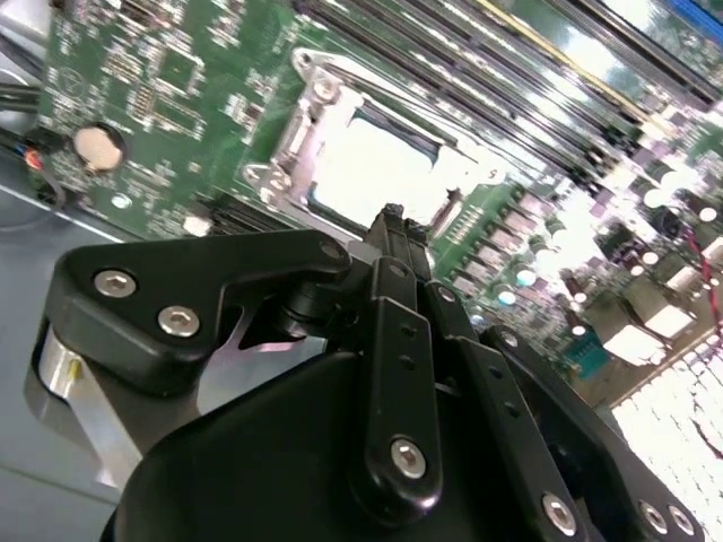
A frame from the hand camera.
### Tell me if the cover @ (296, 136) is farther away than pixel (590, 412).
yes

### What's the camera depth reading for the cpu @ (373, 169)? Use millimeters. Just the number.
196

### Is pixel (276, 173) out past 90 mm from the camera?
yes

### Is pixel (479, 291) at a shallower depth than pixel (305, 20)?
no

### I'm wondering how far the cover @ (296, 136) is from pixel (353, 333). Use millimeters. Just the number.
118

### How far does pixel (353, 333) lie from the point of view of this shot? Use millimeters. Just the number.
101

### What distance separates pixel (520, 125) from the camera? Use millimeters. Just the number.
188

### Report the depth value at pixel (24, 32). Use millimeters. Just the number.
196

